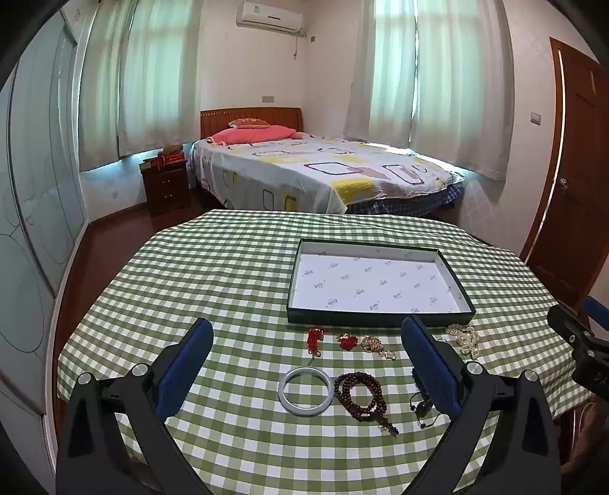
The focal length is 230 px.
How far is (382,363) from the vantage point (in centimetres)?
29.3

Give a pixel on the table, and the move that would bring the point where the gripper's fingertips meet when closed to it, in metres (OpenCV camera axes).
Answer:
[236, 267], offset (-0.148, -0.009, 0.341)

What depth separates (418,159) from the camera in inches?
62.61

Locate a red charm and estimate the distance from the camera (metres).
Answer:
(315, 340), 0.317 metres

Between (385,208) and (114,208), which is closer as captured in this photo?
(385,208)

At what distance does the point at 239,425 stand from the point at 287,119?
3.107 metres

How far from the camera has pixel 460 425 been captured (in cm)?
4.2

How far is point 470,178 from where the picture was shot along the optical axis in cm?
147.0

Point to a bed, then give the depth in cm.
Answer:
(323, 171), 92.4 cm

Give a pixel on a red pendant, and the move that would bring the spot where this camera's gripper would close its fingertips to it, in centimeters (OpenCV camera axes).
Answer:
(346,342), offset (5.6, 9.0, 18.4)

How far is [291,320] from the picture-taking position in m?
0.349

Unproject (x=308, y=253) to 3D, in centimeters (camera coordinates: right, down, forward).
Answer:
(0.1, -0.4, 51.8)

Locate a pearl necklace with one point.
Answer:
(465,336)

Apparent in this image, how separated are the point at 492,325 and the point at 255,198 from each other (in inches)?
44.85

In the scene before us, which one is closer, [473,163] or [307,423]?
[307,423]

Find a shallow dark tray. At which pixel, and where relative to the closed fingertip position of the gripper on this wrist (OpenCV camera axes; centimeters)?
(381, 318), offset (11.1, 6.1, 20.1)

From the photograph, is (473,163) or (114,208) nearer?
(473,163)

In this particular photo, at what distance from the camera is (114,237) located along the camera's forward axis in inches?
60.17

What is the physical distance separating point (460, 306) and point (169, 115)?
2631 mm

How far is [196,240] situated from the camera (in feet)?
1.832

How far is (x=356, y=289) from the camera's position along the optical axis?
1.393 feet

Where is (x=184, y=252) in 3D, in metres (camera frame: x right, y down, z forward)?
(-0.297, -0.006, 0.510)

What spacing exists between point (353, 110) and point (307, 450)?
8.296ft
